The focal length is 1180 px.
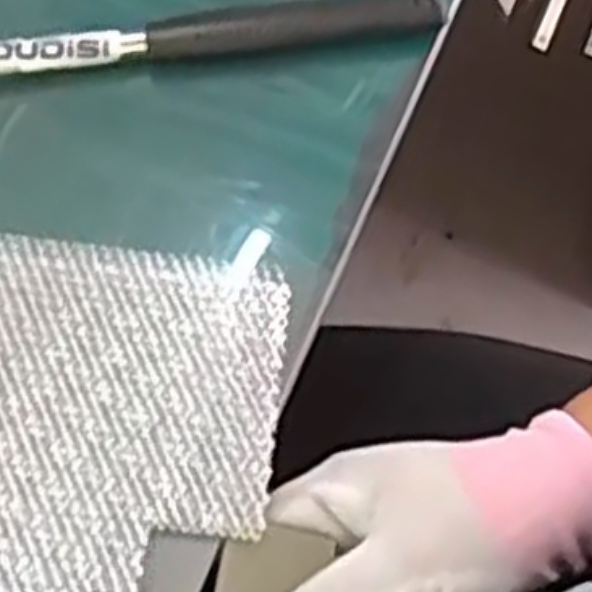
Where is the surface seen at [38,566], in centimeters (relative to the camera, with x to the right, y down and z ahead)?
(-9.0, 9.4, 42.9)

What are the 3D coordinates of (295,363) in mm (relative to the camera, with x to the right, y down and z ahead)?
(0, 26, 465)

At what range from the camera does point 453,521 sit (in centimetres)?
42.3

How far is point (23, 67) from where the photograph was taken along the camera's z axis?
497mm

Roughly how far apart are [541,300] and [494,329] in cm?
6.1

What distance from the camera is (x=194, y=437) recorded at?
0.449 m

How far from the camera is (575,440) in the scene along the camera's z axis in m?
0.437

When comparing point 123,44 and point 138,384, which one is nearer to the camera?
point 138,384

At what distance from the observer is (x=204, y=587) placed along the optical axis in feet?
1.418

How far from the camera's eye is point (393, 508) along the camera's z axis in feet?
1.418

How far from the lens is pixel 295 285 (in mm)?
475

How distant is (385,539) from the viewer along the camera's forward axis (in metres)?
0.423

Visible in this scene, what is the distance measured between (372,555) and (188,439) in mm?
81

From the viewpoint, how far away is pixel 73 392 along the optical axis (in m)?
0.454

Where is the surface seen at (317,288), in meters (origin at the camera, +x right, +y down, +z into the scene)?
(0.009, -0.003, 0.482)

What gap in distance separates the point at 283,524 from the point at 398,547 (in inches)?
1.94

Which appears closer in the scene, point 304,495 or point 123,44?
point 304,495

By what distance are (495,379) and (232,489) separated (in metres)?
0.260

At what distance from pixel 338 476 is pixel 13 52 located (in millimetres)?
222

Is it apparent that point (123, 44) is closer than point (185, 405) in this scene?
No

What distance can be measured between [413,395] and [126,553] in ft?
0.934
